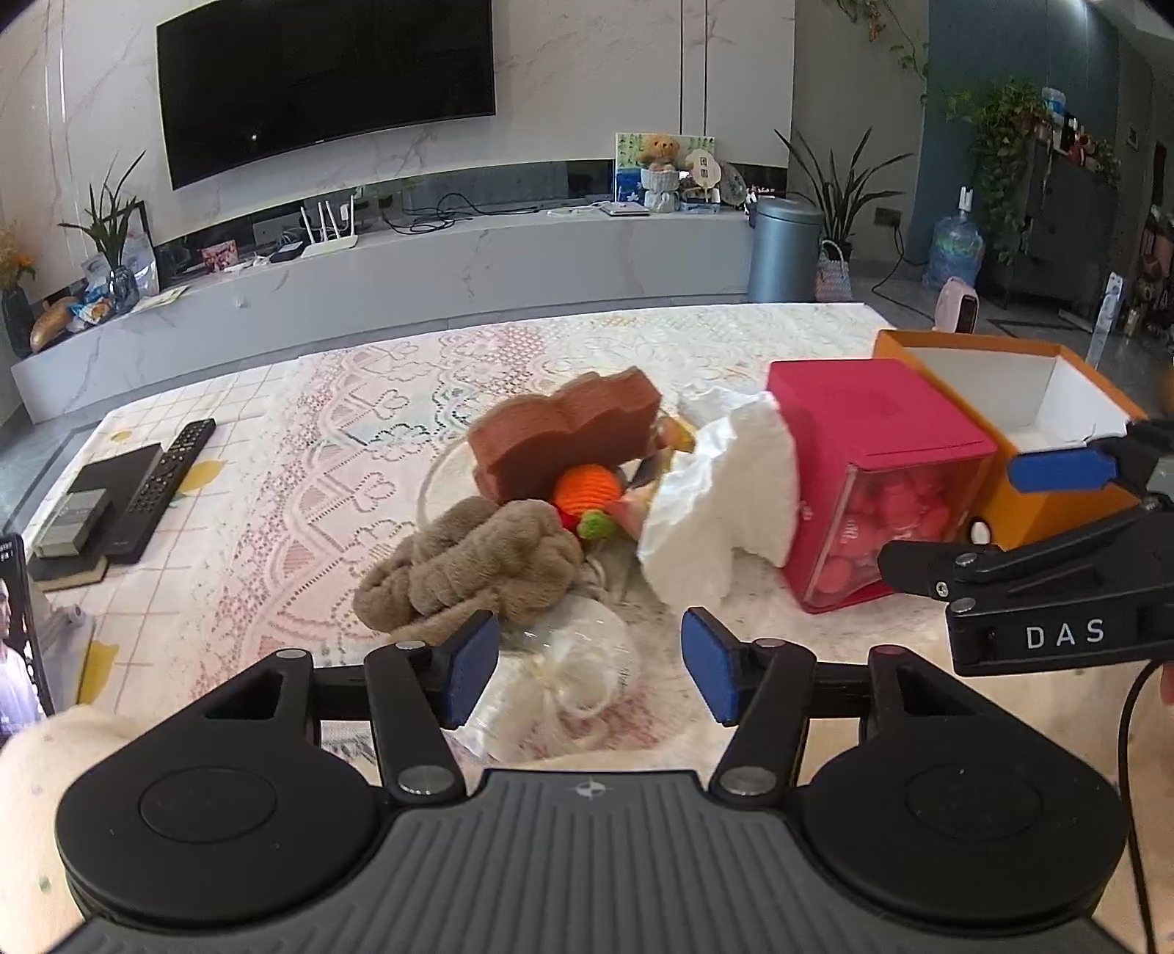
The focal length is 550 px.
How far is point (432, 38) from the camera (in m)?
1.255
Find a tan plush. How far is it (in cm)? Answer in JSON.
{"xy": [477, 562], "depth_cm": 24.2}
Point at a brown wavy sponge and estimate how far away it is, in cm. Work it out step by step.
Location: (560, 433)
Opposite edges: (474, 467), (660, 407)
Size in pixels = √((660 − 474)² + (467 − 407)²) = 195 px
Physical size ≈ 12.0 cm
Depth = focal length × physical size / size in pixels = 550 × 12.0 / 195 = 33.8 cm
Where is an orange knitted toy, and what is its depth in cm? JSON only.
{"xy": [588, 493], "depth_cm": 32.4}
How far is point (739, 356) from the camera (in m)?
0.600
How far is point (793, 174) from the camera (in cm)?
187.2
